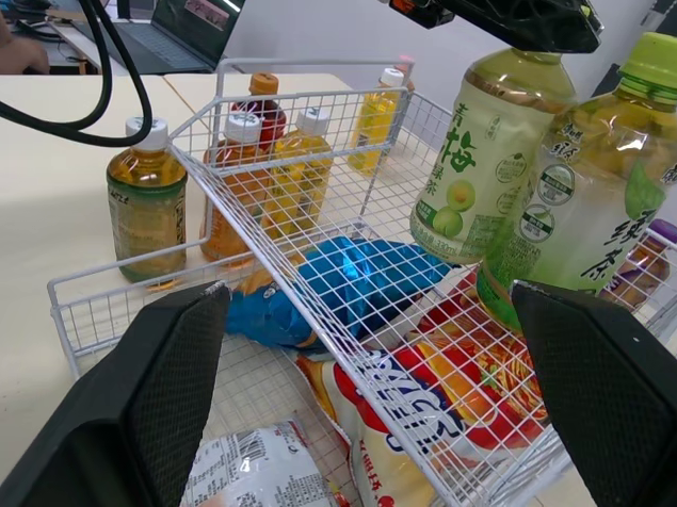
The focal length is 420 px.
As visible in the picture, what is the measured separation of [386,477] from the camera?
0.237 m

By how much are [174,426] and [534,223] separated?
183 millimetres

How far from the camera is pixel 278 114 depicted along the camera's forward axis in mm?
371

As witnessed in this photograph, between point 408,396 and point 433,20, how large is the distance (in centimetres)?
21.5

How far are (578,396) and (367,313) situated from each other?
0.798ft

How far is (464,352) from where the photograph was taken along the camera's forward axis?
0.245 m

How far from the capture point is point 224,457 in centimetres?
25.0

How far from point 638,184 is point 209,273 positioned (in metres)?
0.339

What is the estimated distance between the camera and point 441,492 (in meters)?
0.132

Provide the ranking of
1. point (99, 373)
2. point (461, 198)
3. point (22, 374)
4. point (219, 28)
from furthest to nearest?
1. point (219, 28)
2. point (22, 374)
3. point (461, 198)
4. point (99, 373)

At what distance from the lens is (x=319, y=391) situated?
30.2 centimetres

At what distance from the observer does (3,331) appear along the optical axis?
0.309 metres

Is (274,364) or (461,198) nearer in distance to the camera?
(461,198)

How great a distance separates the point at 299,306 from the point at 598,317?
120 millimetres

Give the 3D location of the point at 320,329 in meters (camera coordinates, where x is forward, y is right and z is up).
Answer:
(0.168, -0.007, -0.031)

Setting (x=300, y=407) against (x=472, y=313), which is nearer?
(x=472, y=313)

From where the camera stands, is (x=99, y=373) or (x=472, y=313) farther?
(x=472, y=313)

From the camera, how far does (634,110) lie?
169 mm

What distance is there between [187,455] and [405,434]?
0.089 m

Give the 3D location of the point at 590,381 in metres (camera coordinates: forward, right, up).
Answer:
(0.072, 0.044, -0.023)

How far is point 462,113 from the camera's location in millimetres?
217

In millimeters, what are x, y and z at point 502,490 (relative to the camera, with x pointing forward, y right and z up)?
(155, 62, -90)

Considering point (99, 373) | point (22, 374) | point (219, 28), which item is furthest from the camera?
point (219, 28)
